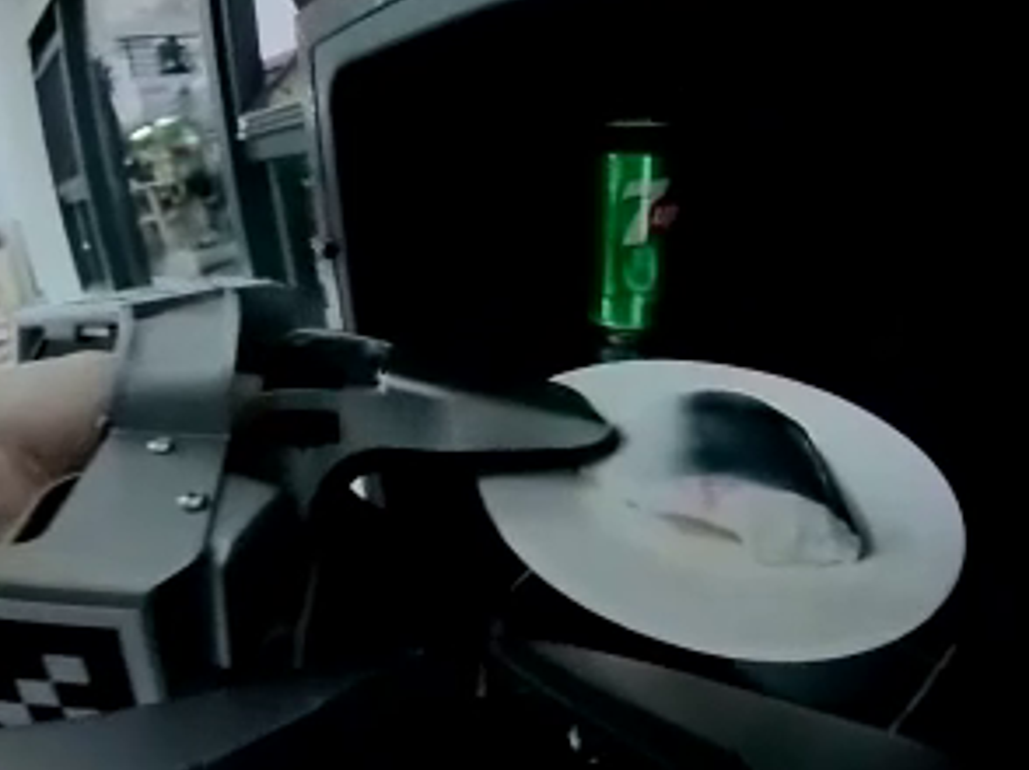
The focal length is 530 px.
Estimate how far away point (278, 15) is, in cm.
111.9
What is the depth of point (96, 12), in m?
1.72
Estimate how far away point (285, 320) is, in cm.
15.2
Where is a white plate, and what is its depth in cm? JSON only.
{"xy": [638, 572], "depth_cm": 12.3}
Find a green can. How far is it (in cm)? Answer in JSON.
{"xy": [638, 173], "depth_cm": 24.7}
